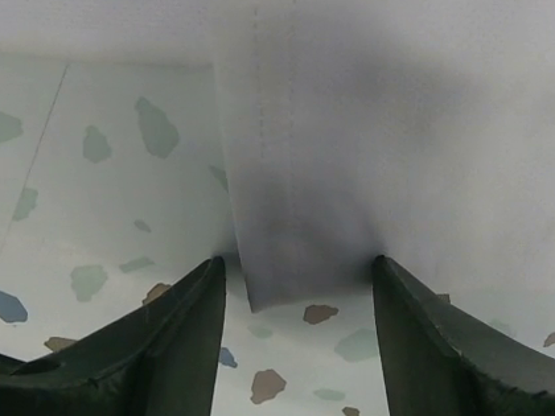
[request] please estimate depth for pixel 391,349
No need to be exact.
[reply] 5 inches
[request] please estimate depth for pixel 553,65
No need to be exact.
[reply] 4 inches
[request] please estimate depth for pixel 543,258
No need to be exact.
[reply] 6 inches
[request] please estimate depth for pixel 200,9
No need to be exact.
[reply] 4 inches
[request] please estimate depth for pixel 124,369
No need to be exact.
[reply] 3 inches
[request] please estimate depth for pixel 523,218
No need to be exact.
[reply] 5 inches
